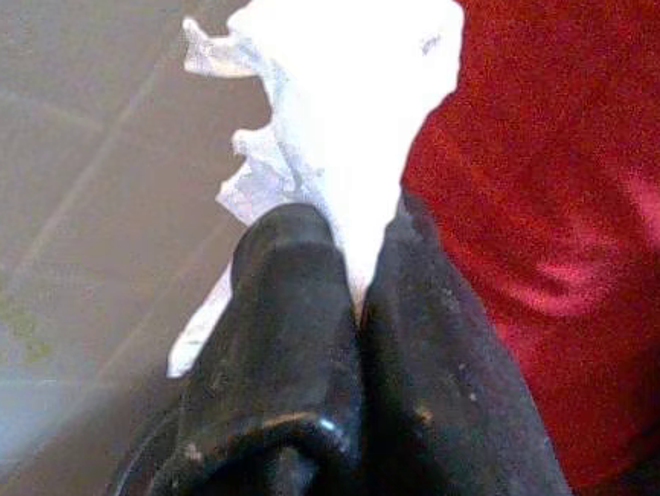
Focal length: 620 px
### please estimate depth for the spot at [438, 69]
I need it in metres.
Around 0.087 m

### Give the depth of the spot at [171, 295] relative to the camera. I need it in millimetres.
Around 433 mm

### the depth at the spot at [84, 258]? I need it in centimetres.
Around 36.6 cm

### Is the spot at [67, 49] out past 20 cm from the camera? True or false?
True

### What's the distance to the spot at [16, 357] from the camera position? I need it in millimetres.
Around 403 mm

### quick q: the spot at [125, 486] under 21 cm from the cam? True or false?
False

